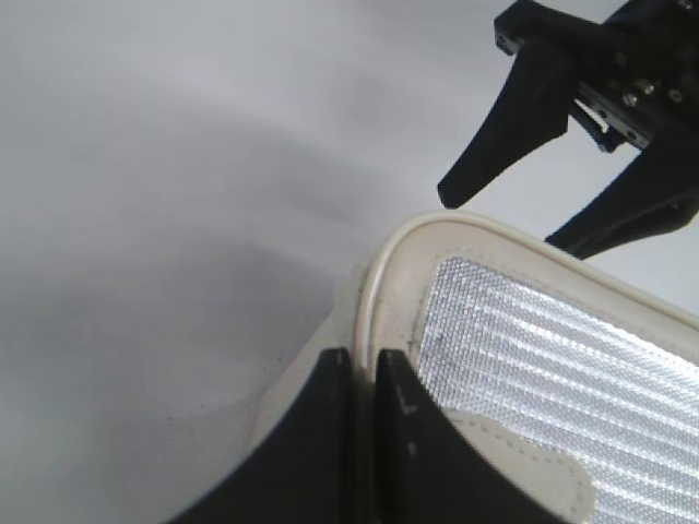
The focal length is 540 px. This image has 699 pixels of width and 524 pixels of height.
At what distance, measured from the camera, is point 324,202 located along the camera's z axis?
0.310m

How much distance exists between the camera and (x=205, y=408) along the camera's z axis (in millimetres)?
241

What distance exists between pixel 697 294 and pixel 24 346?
40.0cm

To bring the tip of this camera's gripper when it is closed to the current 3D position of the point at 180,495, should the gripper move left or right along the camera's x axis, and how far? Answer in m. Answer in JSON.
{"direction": "left", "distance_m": 0.073}

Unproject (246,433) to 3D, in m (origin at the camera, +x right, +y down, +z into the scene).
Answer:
(-0.046, 0.085, 0.243)

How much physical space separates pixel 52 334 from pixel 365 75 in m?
0.245

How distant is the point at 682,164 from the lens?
18.7 centimetres

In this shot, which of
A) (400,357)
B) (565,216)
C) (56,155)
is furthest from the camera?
(565,216)

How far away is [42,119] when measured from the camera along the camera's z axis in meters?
0.284

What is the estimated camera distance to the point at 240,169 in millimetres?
304

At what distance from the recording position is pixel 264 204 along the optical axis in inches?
11.74

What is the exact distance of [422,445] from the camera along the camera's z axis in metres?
0.080

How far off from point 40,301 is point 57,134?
3.64 inches

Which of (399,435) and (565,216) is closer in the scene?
(399,435)

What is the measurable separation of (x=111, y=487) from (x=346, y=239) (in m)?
0.162

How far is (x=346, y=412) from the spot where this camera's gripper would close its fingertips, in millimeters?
24

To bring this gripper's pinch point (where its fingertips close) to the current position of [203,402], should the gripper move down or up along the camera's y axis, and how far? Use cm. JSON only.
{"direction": "down", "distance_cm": 3.6}

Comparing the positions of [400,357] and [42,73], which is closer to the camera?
[400,357]

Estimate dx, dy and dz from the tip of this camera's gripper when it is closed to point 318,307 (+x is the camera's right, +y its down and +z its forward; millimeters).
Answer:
(-19, -2, 160)

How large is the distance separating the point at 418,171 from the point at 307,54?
0.110 metres

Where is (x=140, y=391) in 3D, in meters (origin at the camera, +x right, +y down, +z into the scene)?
(-0.092, 0.065, 0.237)

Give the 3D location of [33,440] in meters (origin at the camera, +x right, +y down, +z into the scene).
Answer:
(-0.128, 0.079, 0.219)

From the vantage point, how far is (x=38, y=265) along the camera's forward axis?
0.250 metres

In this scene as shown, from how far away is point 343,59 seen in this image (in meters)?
0.368

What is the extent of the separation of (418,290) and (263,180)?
0.185 metres

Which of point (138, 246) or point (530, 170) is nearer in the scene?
point (138, 246)

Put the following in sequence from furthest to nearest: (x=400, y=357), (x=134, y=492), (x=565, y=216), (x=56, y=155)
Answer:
1. (x=565, y=216)
2. (x=56, y=155)
3. (x=134, y=492)
4. (x=400, y=357)
